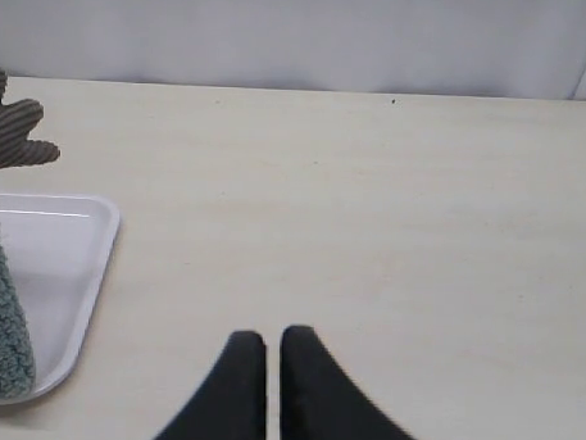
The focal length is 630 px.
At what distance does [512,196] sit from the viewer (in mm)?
534

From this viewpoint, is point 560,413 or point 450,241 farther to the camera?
point 450,241

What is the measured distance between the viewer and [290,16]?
65.6 centimetres

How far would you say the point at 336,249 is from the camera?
454mm

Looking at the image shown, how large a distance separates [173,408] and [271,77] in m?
0.450

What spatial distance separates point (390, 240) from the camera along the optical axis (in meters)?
0.469

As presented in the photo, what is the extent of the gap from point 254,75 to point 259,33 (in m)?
0.045

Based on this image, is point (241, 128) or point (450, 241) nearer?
point (450, 241)

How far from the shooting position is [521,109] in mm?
686

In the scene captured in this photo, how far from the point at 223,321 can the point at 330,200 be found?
0.542ft

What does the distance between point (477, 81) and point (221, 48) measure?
27.9cm

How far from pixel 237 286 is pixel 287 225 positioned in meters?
0.083

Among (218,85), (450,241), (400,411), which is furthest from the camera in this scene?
(218,85)

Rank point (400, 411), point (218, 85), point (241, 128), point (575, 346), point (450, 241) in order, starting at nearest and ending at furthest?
point (400, 411) → point (575, 346) → point (450, 241) → point (241, 128) → point (218, 85)

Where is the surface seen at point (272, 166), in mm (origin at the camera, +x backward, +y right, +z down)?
(-550, -18, -47)

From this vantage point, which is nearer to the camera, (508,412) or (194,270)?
(508,412)

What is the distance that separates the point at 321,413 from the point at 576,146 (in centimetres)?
60.3

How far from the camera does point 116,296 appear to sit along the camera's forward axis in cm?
39.3

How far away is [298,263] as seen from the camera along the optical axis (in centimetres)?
43.7

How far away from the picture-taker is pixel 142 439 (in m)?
0.308

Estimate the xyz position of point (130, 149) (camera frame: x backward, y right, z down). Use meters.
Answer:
(-0.557, -0.145, -0.063)

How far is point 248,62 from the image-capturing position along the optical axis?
2.240 ft

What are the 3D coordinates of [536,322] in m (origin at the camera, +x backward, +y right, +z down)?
(-0.408, 0.151, 0.064)
